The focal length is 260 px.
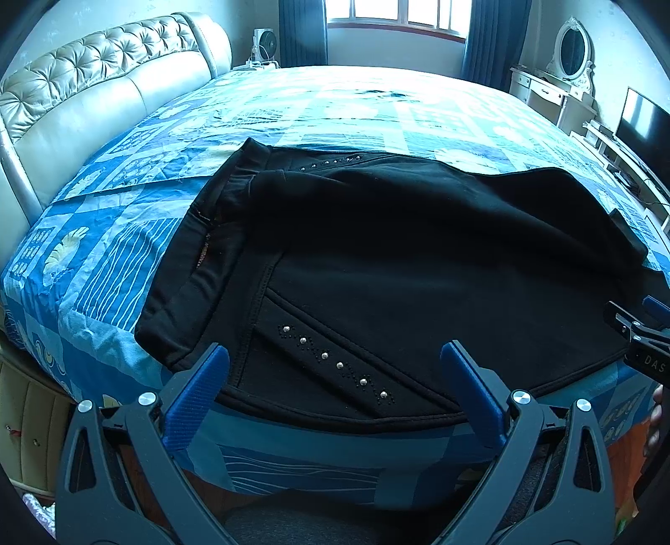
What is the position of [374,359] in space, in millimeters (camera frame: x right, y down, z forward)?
(26, 57, 161)

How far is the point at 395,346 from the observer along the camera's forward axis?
0.541 ft

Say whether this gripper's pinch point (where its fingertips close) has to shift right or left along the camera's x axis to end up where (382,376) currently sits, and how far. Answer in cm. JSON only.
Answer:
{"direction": "right", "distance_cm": 3.1}

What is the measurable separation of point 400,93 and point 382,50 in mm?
2246

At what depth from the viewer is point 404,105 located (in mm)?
565

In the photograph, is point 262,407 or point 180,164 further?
point 180,164

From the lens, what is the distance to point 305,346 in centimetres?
16.7

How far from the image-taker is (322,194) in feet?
0.78

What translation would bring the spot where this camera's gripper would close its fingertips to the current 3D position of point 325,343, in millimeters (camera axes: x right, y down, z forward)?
(-6, 13, 38)

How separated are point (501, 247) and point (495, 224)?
2.5 centimetres

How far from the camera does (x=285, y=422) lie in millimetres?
136

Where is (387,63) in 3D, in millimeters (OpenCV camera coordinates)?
(578, -2258, 2088)

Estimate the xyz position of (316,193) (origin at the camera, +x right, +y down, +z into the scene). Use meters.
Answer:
(-0.017, -0.075, 0.238)

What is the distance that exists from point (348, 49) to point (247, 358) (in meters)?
3.07

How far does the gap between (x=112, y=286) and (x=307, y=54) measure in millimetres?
2936

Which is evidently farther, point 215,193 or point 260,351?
point 215,193

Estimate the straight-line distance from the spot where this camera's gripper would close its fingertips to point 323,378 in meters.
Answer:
0.04

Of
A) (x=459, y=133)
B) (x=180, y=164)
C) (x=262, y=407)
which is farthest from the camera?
(x=459, y=133)

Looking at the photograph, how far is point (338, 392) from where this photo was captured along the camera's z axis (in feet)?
0.49

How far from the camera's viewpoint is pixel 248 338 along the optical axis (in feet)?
0.57

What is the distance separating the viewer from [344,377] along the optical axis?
0.504 feet

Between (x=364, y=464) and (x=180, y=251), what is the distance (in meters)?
0.23

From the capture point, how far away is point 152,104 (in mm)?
712

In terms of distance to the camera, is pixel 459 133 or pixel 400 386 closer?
pixel 400 386

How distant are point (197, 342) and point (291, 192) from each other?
0.16 m

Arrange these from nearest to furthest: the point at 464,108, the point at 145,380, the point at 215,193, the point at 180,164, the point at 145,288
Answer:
1. the point at 145,380
2. the point at 145,288
3. the point at 215,193
4. the point at 180,164
5. the point at 464,108

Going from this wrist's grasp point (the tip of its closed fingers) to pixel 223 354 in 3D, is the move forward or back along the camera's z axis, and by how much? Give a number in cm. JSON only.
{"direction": "back", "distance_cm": 2.4}
